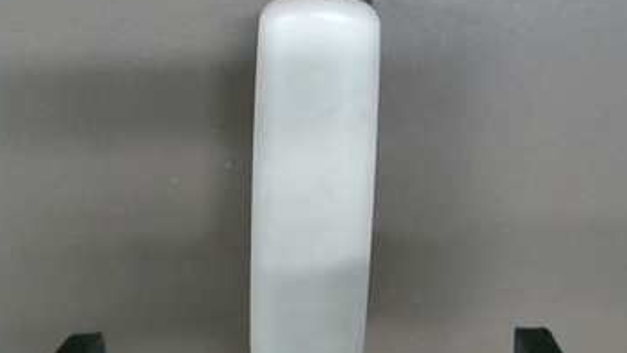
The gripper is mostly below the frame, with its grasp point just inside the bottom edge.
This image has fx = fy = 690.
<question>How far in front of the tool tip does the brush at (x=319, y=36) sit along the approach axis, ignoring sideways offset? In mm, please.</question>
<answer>45 mm along the approach axis.</answer>
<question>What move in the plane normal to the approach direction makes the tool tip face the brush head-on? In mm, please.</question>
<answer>Approximately 0 mm to the right and 71 mm up.</answer>
